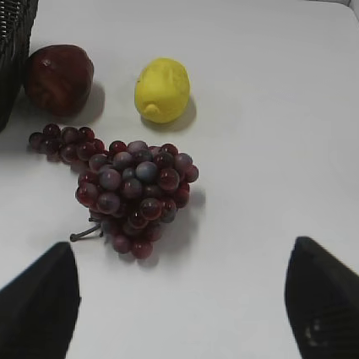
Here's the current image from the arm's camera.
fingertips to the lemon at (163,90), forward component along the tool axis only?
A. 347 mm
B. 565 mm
A. 347 mm
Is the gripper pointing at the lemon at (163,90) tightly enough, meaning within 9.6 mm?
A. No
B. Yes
A. No
